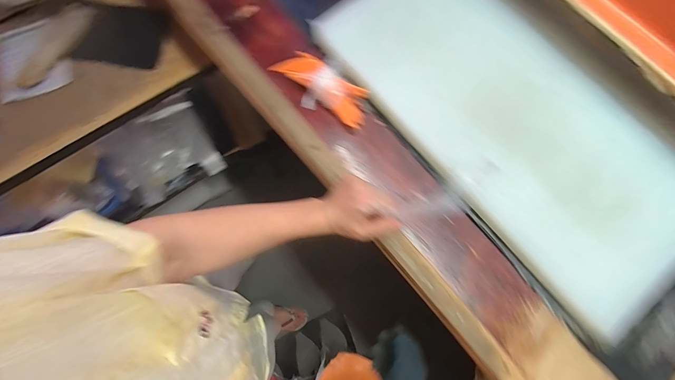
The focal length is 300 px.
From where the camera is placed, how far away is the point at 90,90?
67.0 centimetres

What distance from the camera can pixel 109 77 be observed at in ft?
2.25

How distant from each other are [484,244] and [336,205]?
0.751ft

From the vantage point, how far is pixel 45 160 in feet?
2.13

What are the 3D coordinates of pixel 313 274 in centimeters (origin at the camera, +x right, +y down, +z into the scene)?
(-10.6, 37.4, 131.7)

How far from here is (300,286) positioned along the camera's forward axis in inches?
51.68

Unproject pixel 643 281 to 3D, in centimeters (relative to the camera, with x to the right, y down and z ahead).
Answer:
(40.5, 12.1, 39.5)

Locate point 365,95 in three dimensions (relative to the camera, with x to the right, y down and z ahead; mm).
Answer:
(44, -146, 463)

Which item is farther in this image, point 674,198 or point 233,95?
point 233,95

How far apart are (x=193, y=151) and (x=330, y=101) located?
2.758ft

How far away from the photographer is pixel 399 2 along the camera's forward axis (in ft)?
1.74

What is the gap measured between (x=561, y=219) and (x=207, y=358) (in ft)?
1.81

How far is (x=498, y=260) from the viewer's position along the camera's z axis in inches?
17.20

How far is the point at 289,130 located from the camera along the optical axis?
474mm

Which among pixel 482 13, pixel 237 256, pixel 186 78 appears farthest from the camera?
pixel 186 78

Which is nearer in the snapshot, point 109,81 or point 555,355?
point 555,355

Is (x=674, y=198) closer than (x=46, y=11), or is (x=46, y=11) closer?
(x=674, y=198)

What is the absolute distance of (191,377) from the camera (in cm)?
21.9

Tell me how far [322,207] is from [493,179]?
37.3 cm

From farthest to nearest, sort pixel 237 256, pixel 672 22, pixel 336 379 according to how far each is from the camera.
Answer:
pixel 336 379 → pixel 672 22 → pixel 237 256

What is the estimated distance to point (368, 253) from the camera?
1299 millimetres

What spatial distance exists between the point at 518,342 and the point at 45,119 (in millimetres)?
991

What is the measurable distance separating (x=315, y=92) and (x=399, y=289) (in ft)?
3.37
